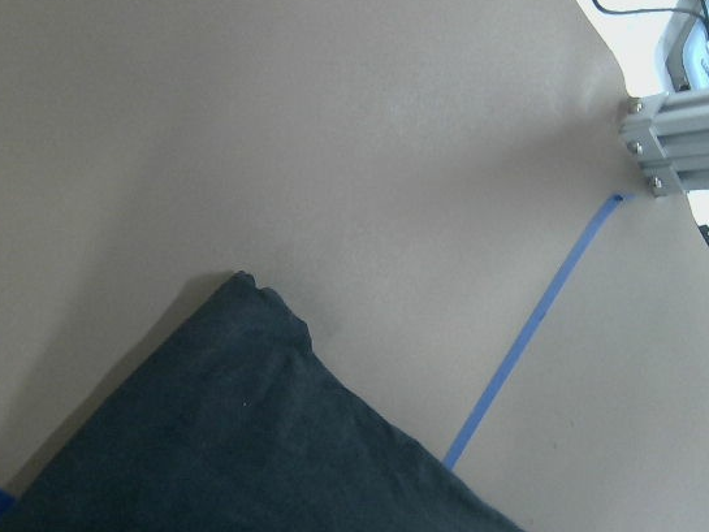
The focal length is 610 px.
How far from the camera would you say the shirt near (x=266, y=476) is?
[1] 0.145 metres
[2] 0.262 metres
[2]

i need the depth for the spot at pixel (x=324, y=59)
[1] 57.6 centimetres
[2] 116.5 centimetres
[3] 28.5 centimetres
[3]

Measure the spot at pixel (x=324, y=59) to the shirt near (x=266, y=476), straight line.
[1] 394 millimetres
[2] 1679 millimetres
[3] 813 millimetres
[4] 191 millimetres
[4]

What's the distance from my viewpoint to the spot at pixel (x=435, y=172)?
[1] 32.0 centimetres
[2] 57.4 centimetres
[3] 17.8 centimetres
[1]

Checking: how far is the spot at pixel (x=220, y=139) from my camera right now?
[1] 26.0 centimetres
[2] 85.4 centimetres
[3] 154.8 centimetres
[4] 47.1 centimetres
[1]

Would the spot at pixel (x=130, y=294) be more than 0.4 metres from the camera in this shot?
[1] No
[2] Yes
[1]

